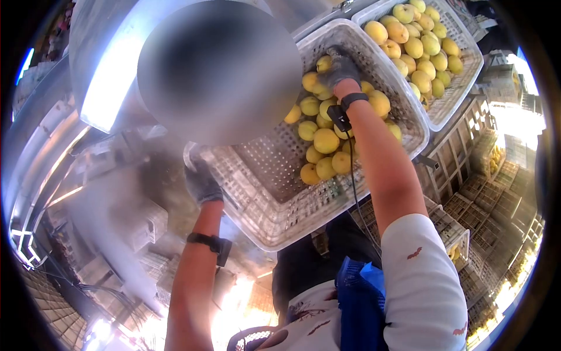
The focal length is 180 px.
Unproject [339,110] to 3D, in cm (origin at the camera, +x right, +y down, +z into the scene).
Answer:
(15.1, -14.7, 38.1)

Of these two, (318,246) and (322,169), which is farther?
(318,246)

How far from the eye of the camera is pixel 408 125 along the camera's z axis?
370 mm

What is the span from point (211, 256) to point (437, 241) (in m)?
0.391

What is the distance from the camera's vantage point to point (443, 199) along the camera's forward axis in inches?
50.27

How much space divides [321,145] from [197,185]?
383 mm

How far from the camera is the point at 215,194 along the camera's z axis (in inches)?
15.64

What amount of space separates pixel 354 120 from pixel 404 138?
202 millimetres

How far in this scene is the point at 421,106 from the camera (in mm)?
306

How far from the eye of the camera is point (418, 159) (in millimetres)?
1208

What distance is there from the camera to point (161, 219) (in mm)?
1734

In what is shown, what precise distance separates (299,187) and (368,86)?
43.7 cm

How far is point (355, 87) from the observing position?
0.364 meters

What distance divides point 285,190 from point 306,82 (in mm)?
403

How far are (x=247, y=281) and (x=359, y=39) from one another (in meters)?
2.174

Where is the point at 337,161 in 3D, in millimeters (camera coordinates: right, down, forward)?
(179, -35, 492)

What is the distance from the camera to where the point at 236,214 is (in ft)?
1.477

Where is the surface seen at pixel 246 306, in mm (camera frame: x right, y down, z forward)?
(-308, 1405, 1509)

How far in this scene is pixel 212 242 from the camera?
0.335m
